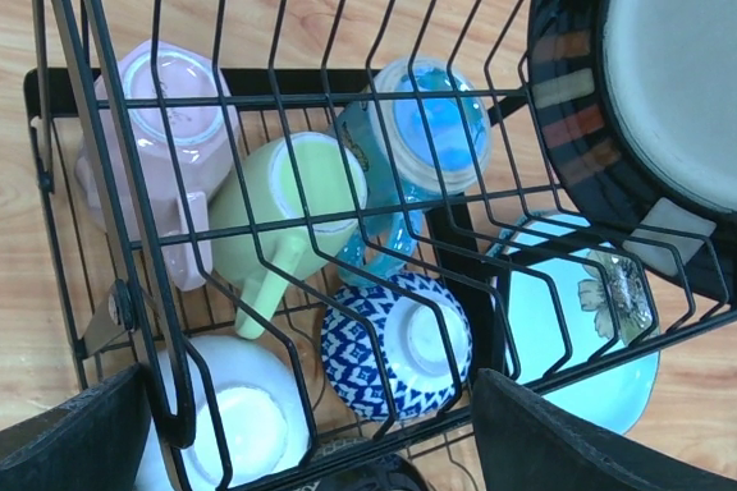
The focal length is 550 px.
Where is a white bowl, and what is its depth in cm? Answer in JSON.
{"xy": [264, 418], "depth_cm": 29.9}
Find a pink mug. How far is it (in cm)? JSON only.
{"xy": [200, 143], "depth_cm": 25.9}
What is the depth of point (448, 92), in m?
0.299
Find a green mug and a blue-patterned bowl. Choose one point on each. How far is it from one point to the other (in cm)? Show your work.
Green mug: pixel (289, 252), depth ≈ 29.3 cm
Blue-patterned bowl: pixel (403, 319), depth ≈ 36.3 cm
Difference across the image ≈ 8.0 cm
Depth difference = 36.3 - 29.3 = 7.0 cm
Straight-line distance = √(difference across the image² + depth difference²) = √(8.0² + 7.0²) = 10.6 cm
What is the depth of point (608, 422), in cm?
46.7
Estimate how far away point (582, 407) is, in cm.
45.9
